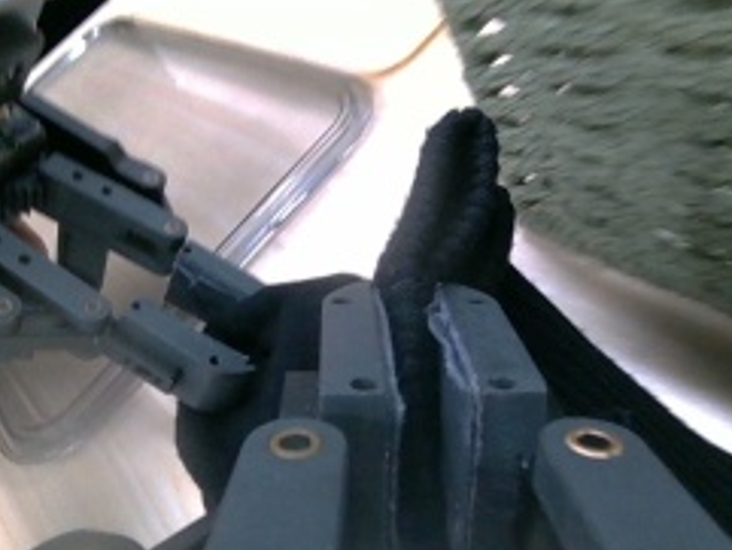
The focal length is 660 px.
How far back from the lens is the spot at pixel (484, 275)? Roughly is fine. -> 13 centimetres
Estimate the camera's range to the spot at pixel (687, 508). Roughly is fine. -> 6 centimetres
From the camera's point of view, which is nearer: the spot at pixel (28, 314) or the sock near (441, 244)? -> the sock near (441, 244)
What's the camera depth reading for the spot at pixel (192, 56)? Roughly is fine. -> 38 centimetres
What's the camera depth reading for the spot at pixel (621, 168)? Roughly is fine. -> 16 centimetres
